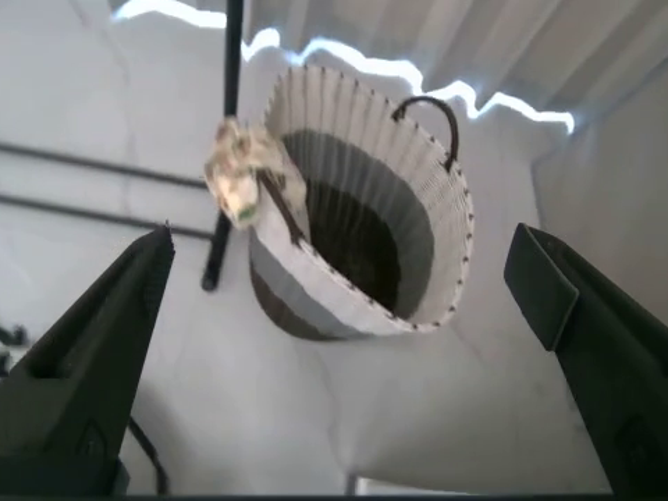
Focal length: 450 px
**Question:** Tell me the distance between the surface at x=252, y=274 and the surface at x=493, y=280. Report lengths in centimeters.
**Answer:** around 66.6 centimeters

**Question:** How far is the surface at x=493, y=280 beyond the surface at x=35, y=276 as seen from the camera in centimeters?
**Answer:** around 30.0 centimeters

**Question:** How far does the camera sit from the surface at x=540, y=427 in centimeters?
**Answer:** around 111.1 centimeters

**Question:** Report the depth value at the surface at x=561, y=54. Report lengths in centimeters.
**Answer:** around 142.0 centimeters

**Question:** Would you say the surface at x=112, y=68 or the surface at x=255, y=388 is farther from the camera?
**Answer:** the surface at x=112, y=68

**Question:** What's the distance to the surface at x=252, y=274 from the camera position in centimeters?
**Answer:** around 104.6 centimeters

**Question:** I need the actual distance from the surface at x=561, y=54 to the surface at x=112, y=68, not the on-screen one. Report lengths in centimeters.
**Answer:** around 135.1 centimeters

